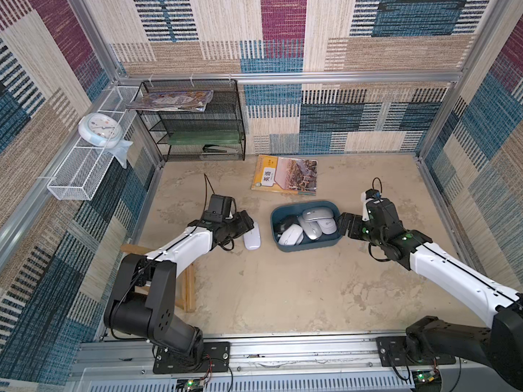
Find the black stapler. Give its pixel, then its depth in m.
(208, 148), 1.112 m
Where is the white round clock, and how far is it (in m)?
(97, 129), 0.761 m
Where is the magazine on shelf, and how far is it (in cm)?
(196, 100), 88.7 cm
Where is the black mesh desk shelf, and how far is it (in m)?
(182, 118), 1.094 m
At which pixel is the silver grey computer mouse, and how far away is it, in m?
(313, 214), 0.987 m
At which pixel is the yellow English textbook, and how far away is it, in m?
(292, 175), 1.145 m
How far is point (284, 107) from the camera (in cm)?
108.0
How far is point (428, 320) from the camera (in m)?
0.678
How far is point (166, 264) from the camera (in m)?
0.474
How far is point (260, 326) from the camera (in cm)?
80.2
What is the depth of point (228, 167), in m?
1.188
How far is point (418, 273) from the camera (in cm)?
58.1
